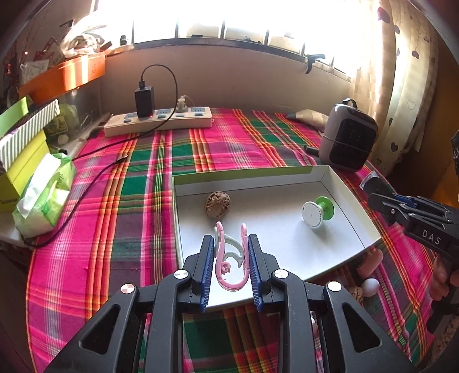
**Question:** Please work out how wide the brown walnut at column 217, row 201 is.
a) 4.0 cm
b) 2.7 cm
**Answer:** b) 2.7 cm

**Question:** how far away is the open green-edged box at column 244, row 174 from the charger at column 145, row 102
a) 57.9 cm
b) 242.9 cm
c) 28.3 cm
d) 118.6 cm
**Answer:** c) 28.3 cm

